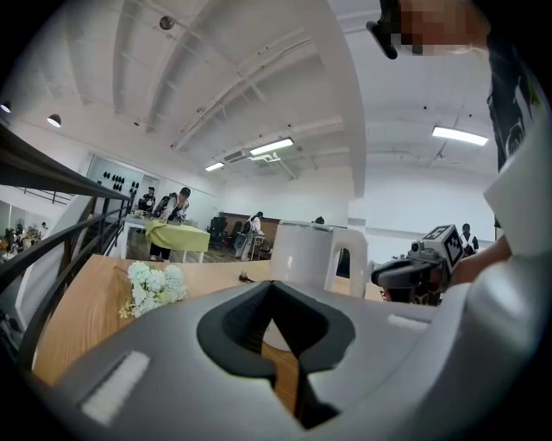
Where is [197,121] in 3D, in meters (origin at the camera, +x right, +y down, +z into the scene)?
(-2.099, -2.686, 2.755)

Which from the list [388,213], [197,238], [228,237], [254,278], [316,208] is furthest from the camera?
[228,237]

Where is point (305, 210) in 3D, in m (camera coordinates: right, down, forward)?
(1.009, -0.259, 4.034)

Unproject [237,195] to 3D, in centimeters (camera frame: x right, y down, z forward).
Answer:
(-167.4, -105.8, 584.1)

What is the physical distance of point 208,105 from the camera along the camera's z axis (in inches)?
95.12

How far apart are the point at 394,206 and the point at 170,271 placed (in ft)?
13.424

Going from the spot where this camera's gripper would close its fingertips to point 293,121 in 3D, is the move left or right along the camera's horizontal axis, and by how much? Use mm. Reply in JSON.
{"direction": "right", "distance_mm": 469}

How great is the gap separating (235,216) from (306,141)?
13.380 feet

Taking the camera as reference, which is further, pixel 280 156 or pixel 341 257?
pixel 280 156

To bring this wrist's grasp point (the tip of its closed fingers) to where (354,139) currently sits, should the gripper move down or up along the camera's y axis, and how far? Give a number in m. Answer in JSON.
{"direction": "up", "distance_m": 1.017}

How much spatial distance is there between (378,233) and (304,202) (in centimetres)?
232.5

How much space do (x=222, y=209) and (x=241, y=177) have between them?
184.2 centimetres

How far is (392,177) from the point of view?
8.768 feet

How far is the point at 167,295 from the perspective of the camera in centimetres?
23.8

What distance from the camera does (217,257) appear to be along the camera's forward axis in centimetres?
353.6

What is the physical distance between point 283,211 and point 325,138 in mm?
2584

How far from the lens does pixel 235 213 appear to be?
5.677 meters

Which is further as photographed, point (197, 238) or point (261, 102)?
point (261, 102)

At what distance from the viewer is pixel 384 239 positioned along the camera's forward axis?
2689 millimetres

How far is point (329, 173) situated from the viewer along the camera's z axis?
3825mm

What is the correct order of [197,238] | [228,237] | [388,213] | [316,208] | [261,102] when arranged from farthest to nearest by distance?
[228,237] → [316,208] → [388,213] → [261,102] → [197,238]

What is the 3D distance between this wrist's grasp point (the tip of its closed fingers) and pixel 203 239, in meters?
2.185

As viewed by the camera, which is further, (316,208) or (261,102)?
(316,208)

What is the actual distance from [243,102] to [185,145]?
358.1cm

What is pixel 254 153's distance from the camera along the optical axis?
3320 mm

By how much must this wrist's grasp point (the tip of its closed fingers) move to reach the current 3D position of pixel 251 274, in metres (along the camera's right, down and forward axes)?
(-0.137, 0.267, 0.596)

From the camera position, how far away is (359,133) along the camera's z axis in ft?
3.824
